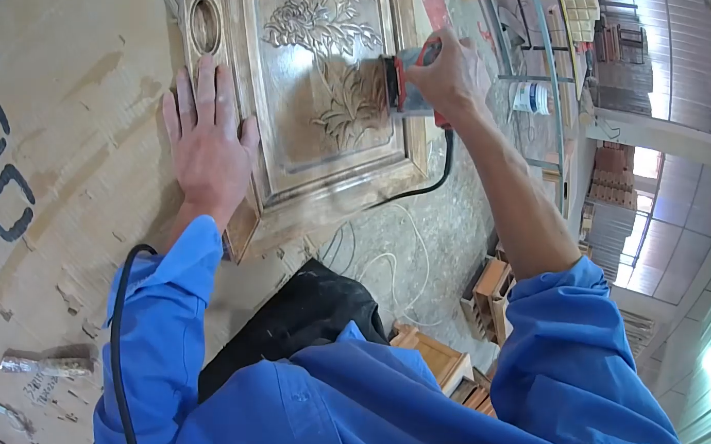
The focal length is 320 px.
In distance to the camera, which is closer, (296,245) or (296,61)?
(296,61)

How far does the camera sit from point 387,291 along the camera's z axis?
74.48 inches

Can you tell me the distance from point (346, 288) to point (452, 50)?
1.424ft

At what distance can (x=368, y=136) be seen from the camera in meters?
0.481

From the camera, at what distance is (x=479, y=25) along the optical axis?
2.007 m

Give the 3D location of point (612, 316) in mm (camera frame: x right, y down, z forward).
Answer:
(213, 78, 189)

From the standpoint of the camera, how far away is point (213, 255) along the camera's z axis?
286 mm

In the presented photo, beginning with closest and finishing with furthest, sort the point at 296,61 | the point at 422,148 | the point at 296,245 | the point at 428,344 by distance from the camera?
the point at 296,61, the point at 296,245, the point at 422,148, the point at 428,344

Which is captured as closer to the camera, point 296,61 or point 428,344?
point 296,61

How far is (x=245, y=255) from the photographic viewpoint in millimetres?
380

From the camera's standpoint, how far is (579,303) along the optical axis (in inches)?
8.35

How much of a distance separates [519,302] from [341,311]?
331 mm

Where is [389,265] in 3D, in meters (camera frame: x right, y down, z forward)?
(0.192, 0.249, 1.799)

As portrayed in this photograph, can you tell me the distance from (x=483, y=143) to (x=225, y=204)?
0.280 metres

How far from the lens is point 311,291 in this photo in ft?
1.849

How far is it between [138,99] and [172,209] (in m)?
0.133

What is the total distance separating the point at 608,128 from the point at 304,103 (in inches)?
350.53

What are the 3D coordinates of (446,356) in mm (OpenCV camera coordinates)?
(517, 766, 1632)

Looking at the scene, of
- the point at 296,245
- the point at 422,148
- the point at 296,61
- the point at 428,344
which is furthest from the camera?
the point at 428,344

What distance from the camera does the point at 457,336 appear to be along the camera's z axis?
114.26 inches

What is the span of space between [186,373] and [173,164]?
0.708 ft

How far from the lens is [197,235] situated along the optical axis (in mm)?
263
